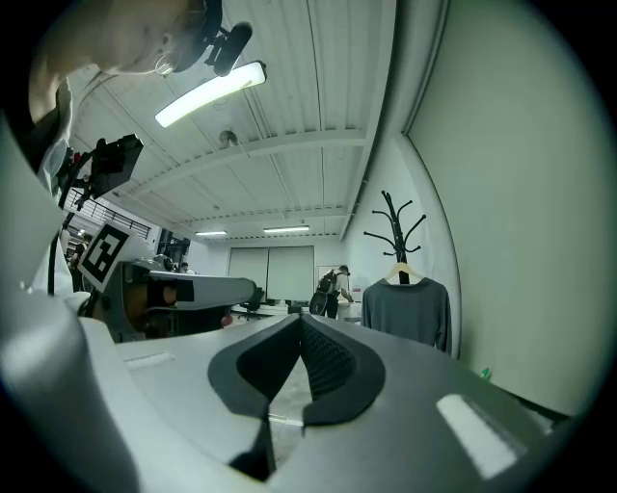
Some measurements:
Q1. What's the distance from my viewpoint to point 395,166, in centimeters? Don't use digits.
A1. One hundred twenty-two centimetres.

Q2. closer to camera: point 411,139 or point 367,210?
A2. Point 411,139.

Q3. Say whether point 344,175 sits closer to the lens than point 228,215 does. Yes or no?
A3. Yes.

